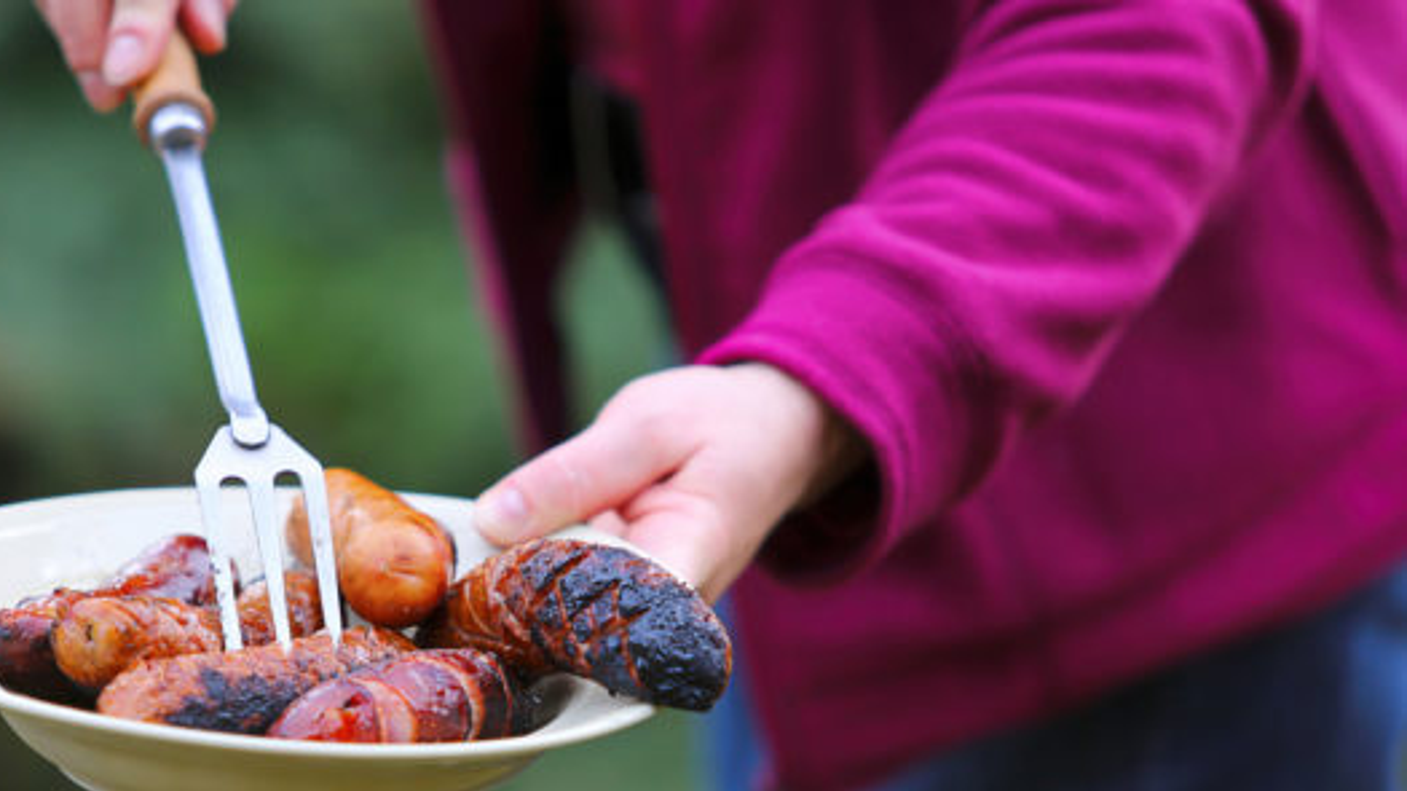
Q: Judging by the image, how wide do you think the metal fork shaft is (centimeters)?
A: 1.1 cm
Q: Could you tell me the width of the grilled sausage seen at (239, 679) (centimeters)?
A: 2.3 cm
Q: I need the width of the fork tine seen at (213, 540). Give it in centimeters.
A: 0.5 cm
